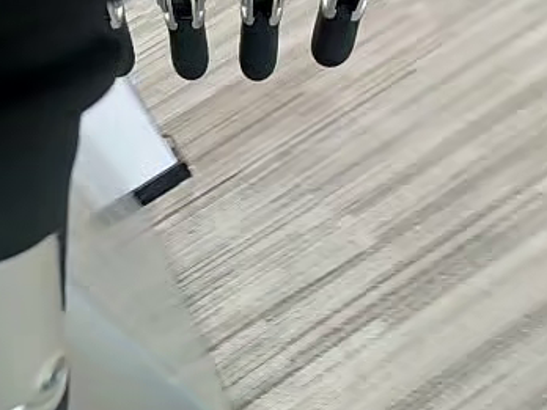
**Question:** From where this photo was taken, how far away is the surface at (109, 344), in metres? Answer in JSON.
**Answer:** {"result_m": 0.370}

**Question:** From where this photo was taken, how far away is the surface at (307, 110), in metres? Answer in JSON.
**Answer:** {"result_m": 0.914}

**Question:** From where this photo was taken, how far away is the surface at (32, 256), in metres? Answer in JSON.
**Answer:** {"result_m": 0.058}

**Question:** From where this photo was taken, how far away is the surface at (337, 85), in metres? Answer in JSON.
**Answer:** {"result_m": 0.929}

